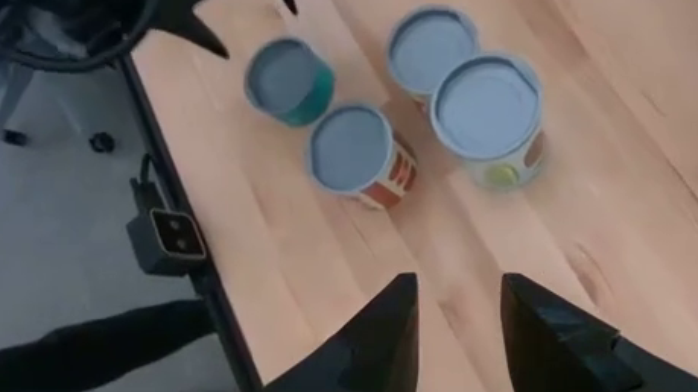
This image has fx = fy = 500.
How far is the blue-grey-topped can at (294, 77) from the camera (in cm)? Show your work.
Real size ~ 6.0 cm
Opposite edges: (263, 109), (317, 56)
Size in the image = sqrt((317 - 263)**2 + (109 - 56)**2) = 76 px
Distance from the camera = focal length * real size / size in the image = 500 * 6.0 / 76 = 39.5 cm
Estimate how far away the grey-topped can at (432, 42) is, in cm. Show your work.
Real size ~ 6.2 cm
Opposite edges: (399, 83), (459, 11)
Size in the image = sqrt((459 - 399)**2 + (83 - 11)**2) = 94 px
Distance from the camera = focal length * real size / size in the image = 500 * 6.2 / 94 = 33.0 cm
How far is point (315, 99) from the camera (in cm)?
39.3
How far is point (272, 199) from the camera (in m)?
0.40
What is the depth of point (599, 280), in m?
0.32
